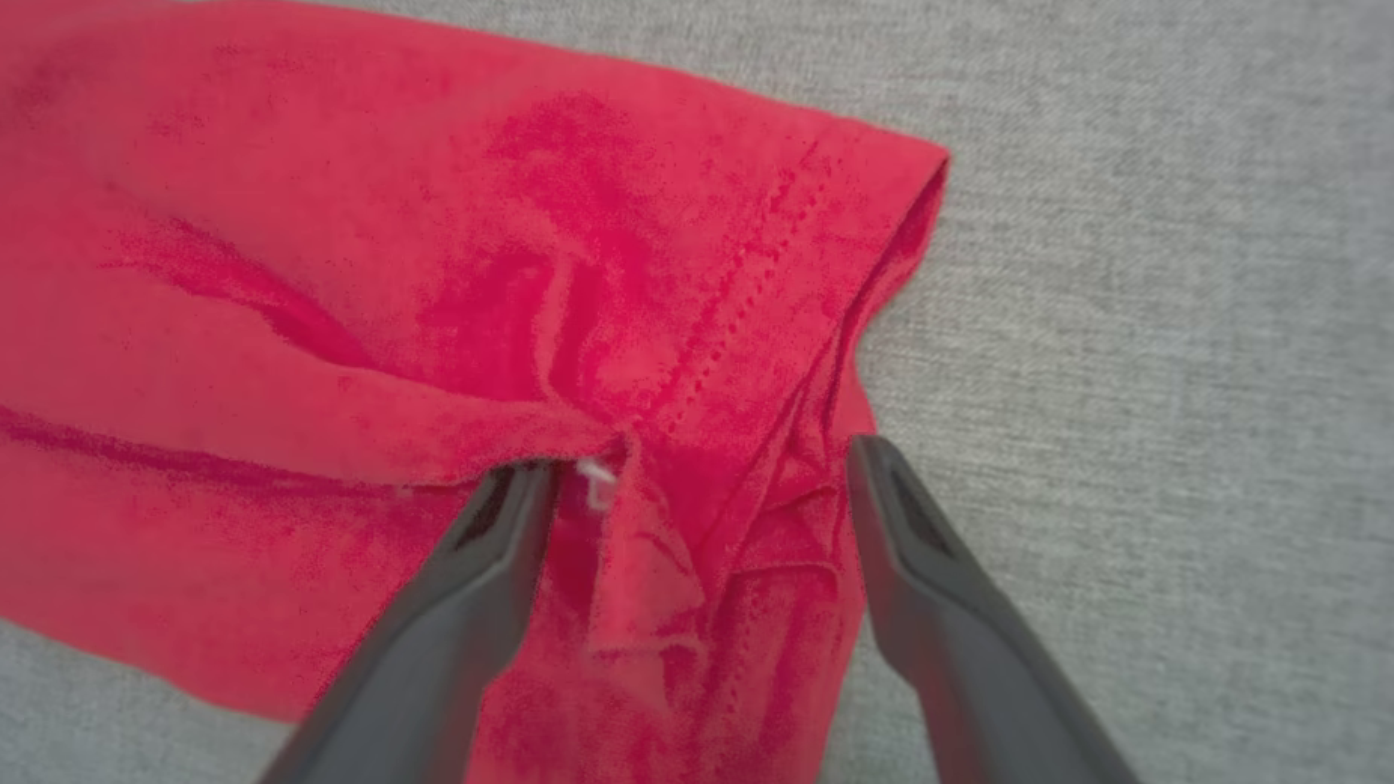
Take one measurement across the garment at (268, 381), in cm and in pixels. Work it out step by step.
Real size ≈ 12.8 cm
Edge pixels: (208, 699), (340, 9)
Apparent size = √((340 - 208)² + (699 - 9)²) = 703 px
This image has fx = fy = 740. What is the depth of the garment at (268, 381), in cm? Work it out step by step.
Depth = focal length · real size / apparent size = 740 · 12.8 / 703 = 13.5 cm
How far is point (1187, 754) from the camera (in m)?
0.101
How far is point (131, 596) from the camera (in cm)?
13.8
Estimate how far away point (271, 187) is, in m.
0.129
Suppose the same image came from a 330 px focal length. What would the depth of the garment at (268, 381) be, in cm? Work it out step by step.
Depth = focal length · real size / apparent size = 330 · 12.8 / 703 = 6.0 cm
